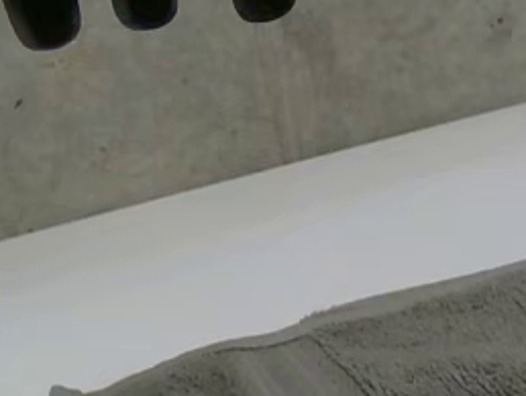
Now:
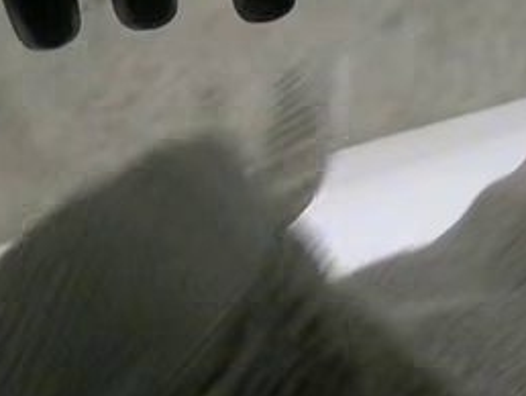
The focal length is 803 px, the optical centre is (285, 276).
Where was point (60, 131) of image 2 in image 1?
[365, 56]
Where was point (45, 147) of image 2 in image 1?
[352, 71]
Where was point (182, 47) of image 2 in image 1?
out of view
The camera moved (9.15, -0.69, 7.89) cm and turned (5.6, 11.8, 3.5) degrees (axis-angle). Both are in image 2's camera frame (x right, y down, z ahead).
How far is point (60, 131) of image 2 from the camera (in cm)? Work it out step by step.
In image 1: (365, 56)
Lens distortion: small
Corrected for the turn = (365, 56) rotated by (-5.6, -11.8, -3.5) degrees = (188, 139)
Shift in x = 188 - 60 = 128 px
Pixels from centre = 188 - 285 = -97 px
Depth = (focal length * move right - pixels from centre * move ahead) / shift = (803 * 9.15 - (-97) * 7.89) / 128 = (7347.45 - (-765.33)) / 128 = 8112.78 / 128 = 63.4 cm
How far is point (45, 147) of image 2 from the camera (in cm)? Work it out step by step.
In image 1: (352, 71)
Lens distortion: small
Corrected for the turn = (352, 71) rotated by (-5.6, -11.8, -3.5) degrees = (176, 154)
Shift in x = 176 - 45 = 131 px
Pixels from centre = 176 - 285 = -109 px
Depth = (focal length * move right - pixels from centre * move ahead) / shift = (803 * 9.15 - (-109) * 7.89) / 131 = (7347.45 - (-860.01)) / 131 = 8207.46 / 131 = 62.7 cm
